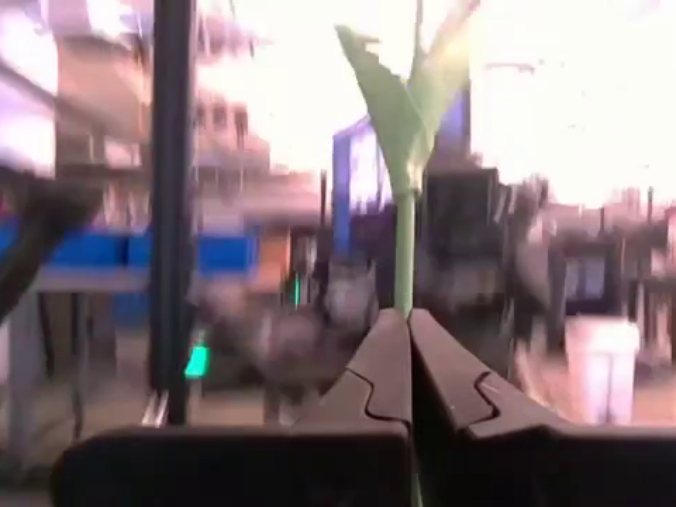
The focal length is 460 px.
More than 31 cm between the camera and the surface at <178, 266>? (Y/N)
Y.
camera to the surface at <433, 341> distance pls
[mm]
About 86 mm.
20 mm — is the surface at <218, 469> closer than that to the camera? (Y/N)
N.
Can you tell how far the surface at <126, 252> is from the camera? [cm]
About 201.2 cm.
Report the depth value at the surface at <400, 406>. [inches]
About 2.5 in.
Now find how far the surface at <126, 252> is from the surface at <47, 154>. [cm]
About 172.2 cm.
